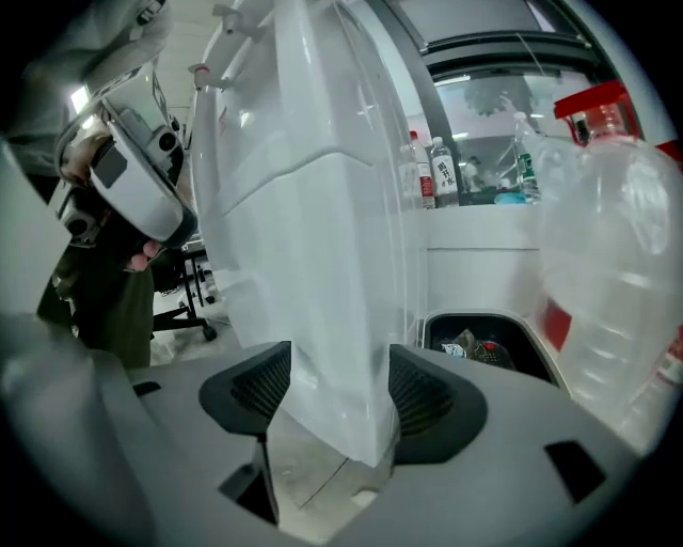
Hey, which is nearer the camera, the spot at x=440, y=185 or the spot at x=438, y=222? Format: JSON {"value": "spot at x=438, y=222"}
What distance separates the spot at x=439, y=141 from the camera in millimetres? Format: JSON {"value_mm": 360}
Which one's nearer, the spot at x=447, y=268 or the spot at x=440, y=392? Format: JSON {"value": "spot at x=440, y=392"}
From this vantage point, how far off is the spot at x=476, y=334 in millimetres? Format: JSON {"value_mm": 221}
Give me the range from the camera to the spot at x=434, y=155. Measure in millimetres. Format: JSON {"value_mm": 374}
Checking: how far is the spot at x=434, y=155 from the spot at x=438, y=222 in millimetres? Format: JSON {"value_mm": 231}
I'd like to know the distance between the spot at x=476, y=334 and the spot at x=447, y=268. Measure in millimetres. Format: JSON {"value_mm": 153}
